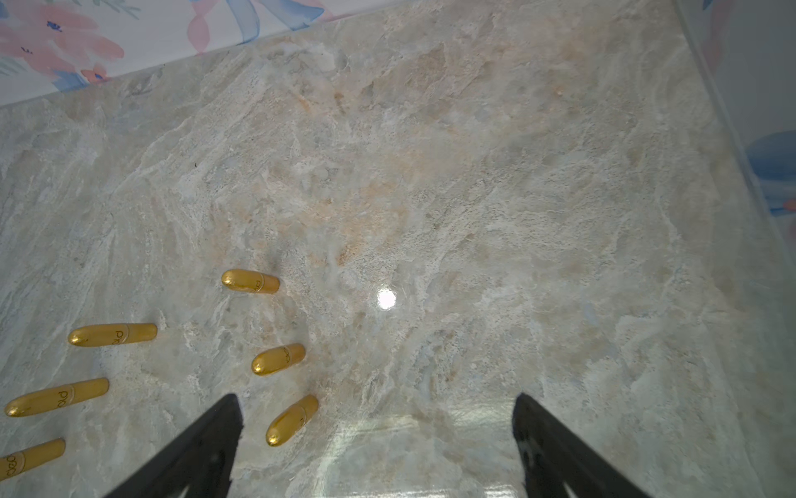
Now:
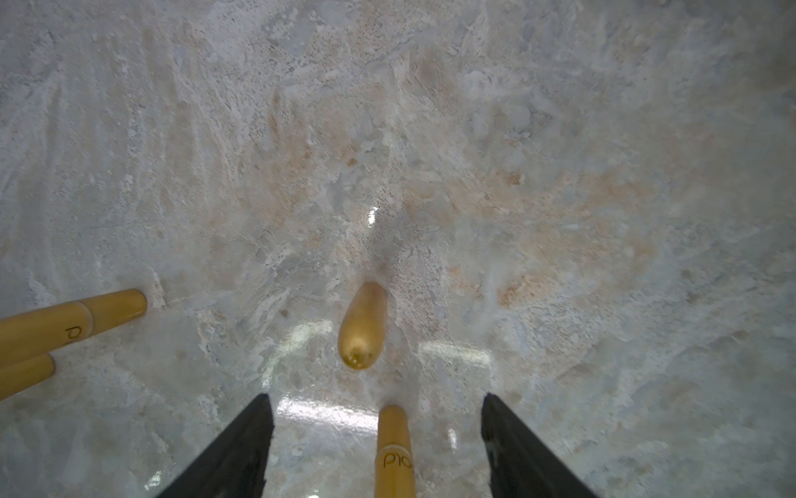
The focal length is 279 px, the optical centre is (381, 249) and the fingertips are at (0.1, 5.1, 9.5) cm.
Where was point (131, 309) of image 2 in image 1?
[148, 332]
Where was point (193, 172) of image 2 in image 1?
[176, 252]
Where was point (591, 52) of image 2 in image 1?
[346, 136]
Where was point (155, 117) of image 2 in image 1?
[158, 233]
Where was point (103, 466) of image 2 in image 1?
[135, 444]
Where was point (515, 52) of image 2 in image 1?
[314, 149]
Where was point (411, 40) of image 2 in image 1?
[267, 160]
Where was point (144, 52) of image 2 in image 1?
[152, 206]
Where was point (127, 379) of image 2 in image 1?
[148, 379]
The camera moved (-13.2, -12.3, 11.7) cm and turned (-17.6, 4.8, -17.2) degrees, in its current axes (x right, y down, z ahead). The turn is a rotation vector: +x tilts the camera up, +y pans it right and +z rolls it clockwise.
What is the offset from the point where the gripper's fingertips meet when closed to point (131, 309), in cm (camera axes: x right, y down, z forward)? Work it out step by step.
Same point in image 1: (148, 332)
Lens distortion: small
With the camera's turn undone = (148, 332) rotated by (17.6, -4.8, 17.2) degrees = (104, 167)
Shift in y = 167 - 309 = -142 px
Pixels from centre = 167 - 249 = -82 px
Depth = (focal length * move down - pixels from centre * move ahead) / shift = (279 * (-12.3) - (-82) * 11.7) / (-142) = (-3431.7 - (-959.4)) / (-142) = -2472.3 / (-142) = 17.4 cm
Right of the camera ≈ -15.6 cm
Down from the camera ≈ 3.5 cm
From the fingertips = (right, down, depth) - fingertips = (-15.6, 3.5, 17.4) - (0.1, 5.1, 9.5) = (-15.7, -1.6, 7.9) cm
Between the fingers? no
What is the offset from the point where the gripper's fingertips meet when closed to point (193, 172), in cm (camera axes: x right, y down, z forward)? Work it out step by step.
Same point in image 1: (176, 252)
Lens distortion: small
With the camera's turn undone = (176, 252) rotated by (17.6, -4.8, 17.2) degrees = (141, 85)
Shift in y = 85 - 172 = -87 px
Pixels from centre = 85 - 249 = -164 px
Depth = (focal length * move down - pixels from centre * move ahead) / shift = (279 * (-12.3) - (-164) * 11.7) / (-87) = (-3431.7 - (-1918.8)) / (-87) = -1512.9 / (-87) = 17.4 cm
Right of the camera ≈ -11.7 cm
Down from the camera ≈ -4.5 cm
From the fingertips = (right, down, depth) - fingertips = (-11.7, -4.5, 17.4) - (0.1, 5.1, 9.5) = (-11.8, -9.6, 7.9) cm
Between the fingers? no
